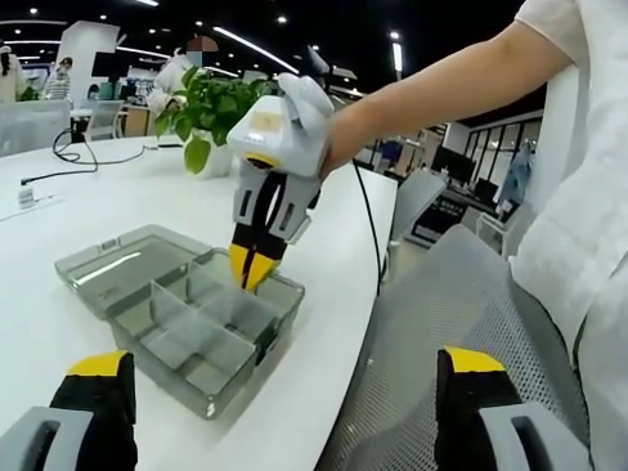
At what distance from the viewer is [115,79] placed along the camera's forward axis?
101.01 inches

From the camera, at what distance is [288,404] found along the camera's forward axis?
0.646 ft

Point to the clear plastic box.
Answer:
(202, 337)

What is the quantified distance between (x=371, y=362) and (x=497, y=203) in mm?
3073

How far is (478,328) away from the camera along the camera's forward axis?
0.199 meters

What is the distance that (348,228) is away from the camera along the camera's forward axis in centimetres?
63.8

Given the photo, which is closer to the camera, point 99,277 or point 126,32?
point 99,277

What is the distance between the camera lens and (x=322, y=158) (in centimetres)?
23.1

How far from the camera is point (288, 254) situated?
440 mm

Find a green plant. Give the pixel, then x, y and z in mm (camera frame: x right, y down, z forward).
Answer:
(206,108), at (-271, -332, 609)

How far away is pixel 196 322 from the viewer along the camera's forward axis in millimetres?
197

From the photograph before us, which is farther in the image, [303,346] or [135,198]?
[135,198]

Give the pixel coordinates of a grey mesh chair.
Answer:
[418, 417]

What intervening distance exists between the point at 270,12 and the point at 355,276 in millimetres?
4840

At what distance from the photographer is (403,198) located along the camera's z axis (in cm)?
135.9

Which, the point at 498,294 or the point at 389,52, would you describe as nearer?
the point at 498,294

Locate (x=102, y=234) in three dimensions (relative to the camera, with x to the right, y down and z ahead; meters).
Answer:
(-0.316, -0.001, 0.317)

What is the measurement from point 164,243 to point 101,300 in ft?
0.454

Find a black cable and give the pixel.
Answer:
[77,160]

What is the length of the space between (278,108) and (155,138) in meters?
1.237

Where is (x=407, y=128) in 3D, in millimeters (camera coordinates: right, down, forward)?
(105, -117, 270)

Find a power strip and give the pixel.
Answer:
(27, 197)
